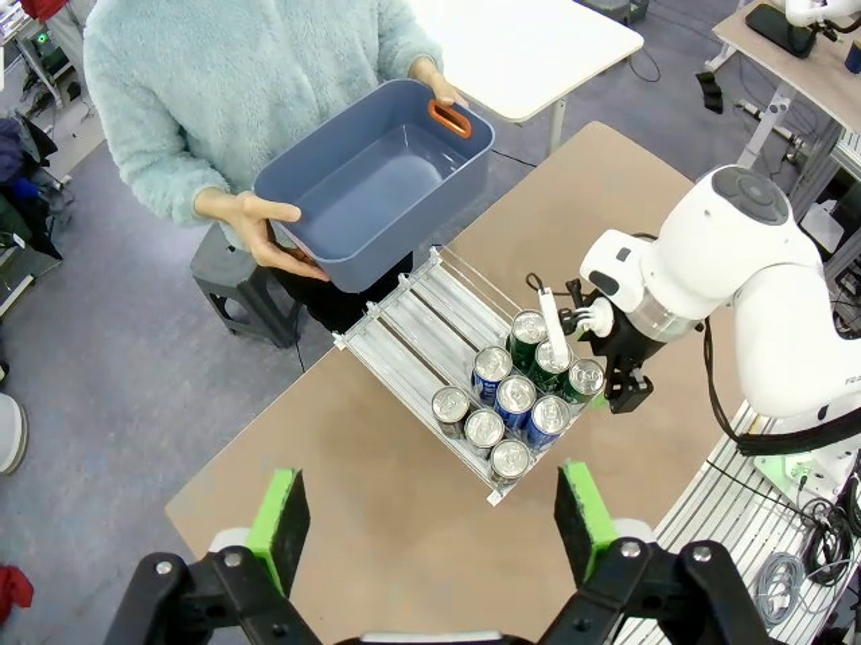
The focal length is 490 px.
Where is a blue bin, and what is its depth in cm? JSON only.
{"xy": [370, 188], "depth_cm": 67.8}
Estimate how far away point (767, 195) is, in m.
0.305
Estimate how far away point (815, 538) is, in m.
0.695
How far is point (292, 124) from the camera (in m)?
0.644
